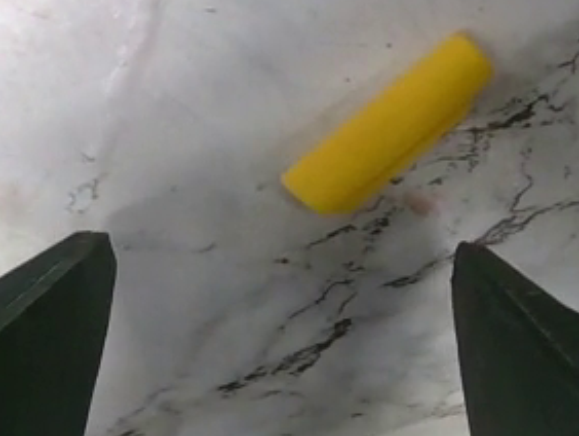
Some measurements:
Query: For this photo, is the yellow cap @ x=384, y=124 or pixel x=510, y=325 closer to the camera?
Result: pixel x=510, y=325
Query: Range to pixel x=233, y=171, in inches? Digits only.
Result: 6.1
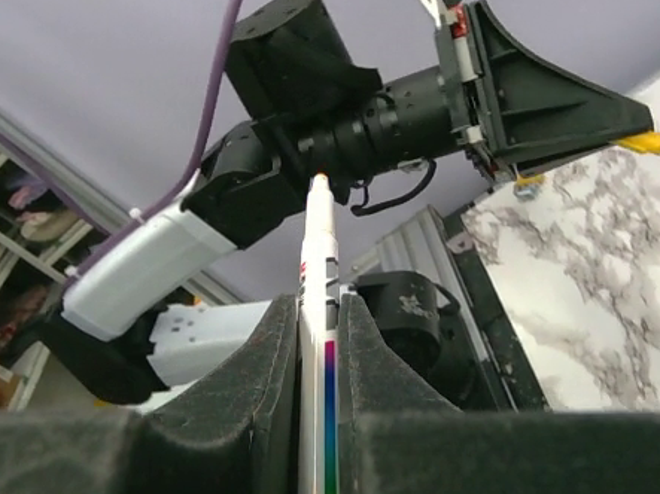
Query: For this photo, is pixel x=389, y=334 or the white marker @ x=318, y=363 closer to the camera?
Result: white marker @ x=318, y=363
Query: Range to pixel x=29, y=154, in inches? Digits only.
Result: 27.2
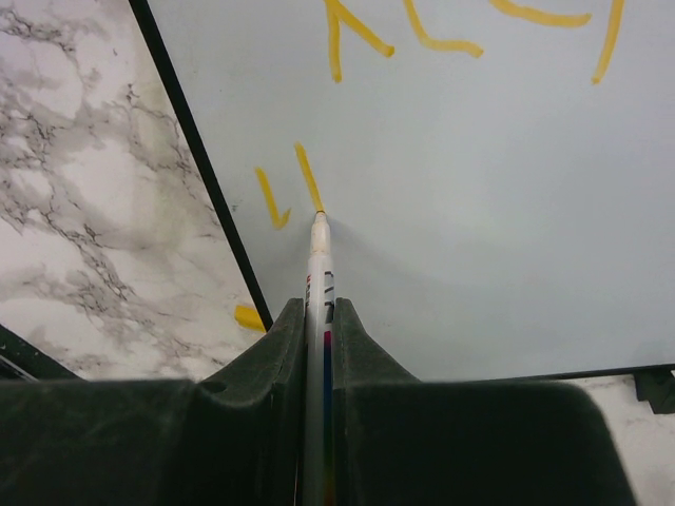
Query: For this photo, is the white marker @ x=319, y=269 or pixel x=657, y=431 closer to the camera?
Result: white marker @ x=319, y=269
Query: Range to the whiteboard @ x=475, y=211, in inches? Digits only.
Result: 7.2
